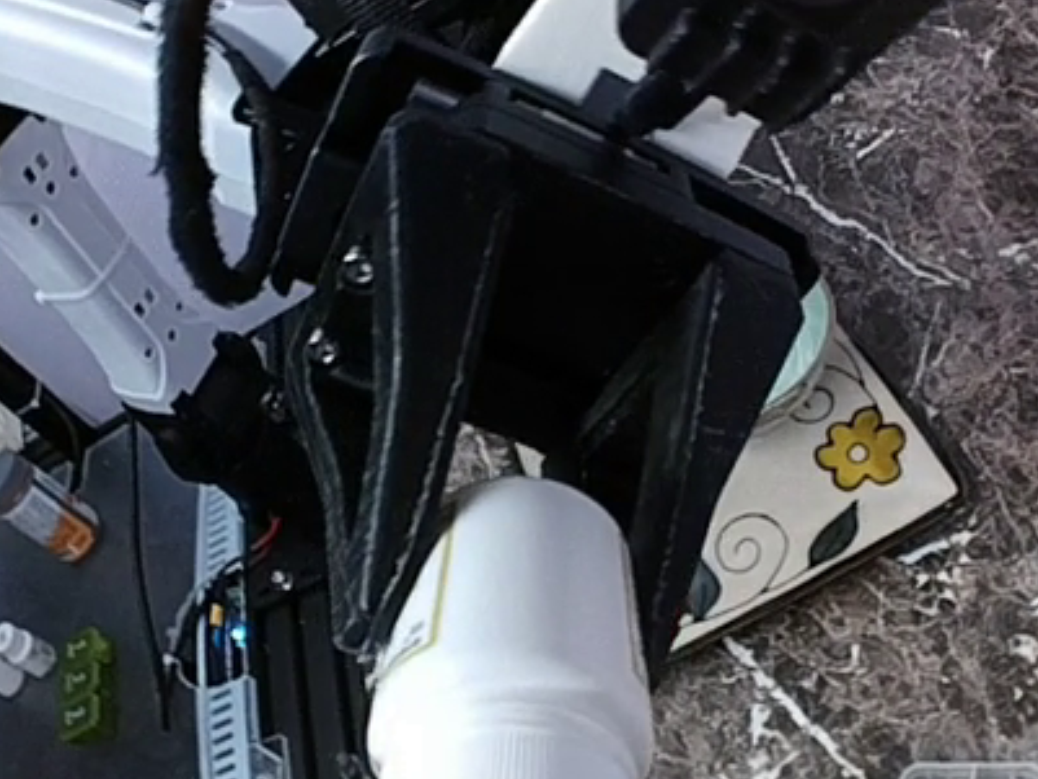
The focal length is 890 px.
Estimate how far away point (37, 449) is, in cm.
80.6
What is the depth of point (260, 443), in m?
0.58
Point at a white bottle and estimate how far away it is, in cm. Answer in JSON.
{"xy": [511, 715], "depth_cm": 8.9}
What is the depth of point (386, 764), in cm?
9.0
